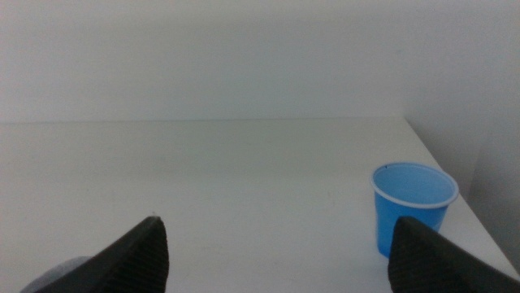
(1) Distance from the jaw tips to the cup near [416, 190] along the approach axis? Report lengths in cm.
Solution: 21.2 centimetres
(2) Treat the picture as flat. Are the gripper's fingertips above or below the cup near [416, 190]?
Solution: below
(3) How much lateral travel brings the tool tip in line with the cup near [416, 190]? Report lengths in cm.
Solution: right by 14.0 centimetres
